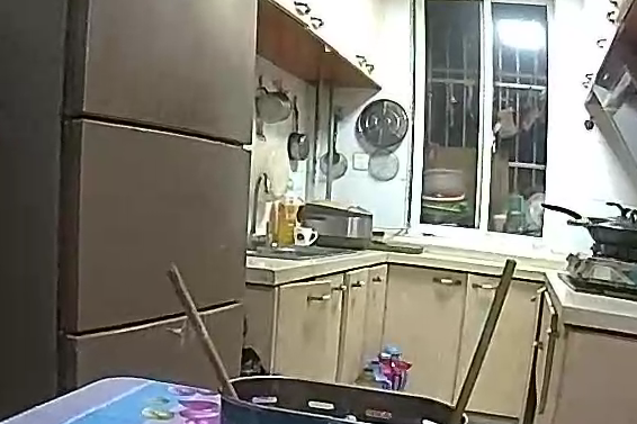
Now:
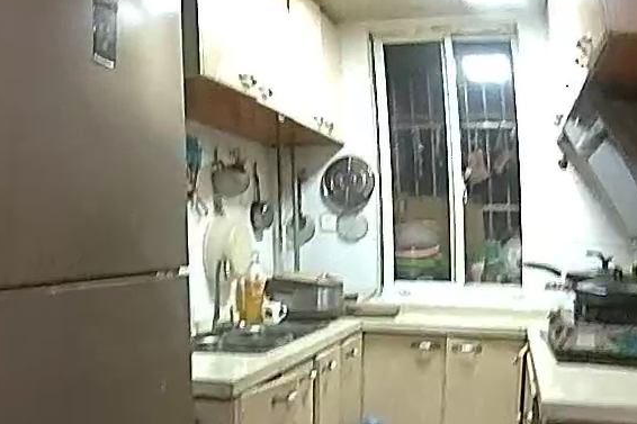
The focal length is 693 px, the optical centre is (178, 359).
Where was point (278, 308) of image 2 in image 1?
[309, 233]
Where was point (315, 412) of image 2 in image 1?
[343, 323]
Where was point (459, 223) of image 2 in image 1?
[486, 174]
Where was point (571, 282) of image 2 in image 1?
[591, 223]
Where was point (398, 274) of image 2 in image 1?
[424, 218]
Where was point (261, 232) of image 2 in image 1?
[297, 162]
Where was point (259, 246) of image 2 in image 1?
[294, 176]
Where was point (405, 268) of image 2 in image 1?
[431, 212]
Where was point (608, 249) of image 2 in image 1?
[627, 202]
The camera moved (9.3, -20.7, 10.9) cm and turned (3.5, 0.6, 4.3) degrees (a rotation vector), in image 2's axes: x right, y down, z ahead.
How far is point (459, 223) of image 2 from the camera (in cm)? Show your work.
In image 1: (486, 174)
Lens distortion: too large to triangulate
Depth ≈ 333.5 cm
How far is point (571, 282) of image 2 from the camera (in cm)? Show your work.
In image 1: (591, 223)
Lens distortion: too large to triangulate
Depth ≈ 202.3 cm
